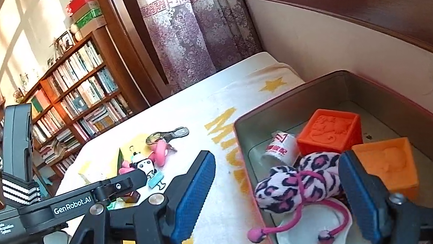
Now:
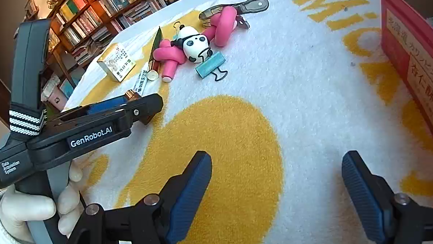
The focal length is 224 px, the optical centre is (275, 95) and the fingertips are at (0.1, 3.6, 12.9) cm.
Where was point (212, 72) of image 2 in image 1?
[157, 184]
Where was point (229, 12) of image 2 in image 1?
[162, 145]
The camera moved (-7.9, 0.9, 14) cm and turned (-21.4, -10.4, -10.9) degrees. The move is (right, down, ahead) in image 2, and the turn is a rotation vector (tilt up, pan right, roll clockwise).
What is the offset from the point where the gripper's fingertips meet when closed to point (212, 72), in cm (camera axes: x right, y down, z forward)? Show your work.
Match in image 1: (157, 184)
Lens distortion: too large to triangulate
Depth ≈ 22.9 cm
Right of the camera ≈ -6.7 cm
Down from the camera ≈ -2.4 cm
From the fingertips = (right, down, depth) - fingertips = (-6.7, -2.4, 22.9) - (0.1, 3.6, 12.9) = (-6.8, -6.0, 10.0) cm
Would the fingertips close on that exact spot? no
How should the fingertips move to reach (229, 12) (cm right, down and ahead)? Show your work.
Match in image 1: (162, 145)
Lens distortion: too large to triangulate
Depth ≈ 22.6 cm
Right of the camera ≈ -4.9 cm
Down from the camera ≈ -8.9 cm
From the fingertips = (right, down, depth) - fingertips = (-4.9, -8.9, 22.6) - (0.1, 3.6, 12.9) = (-5.0, -12.5, 9.7) cm
Would the fingertips close on that exact spot? no
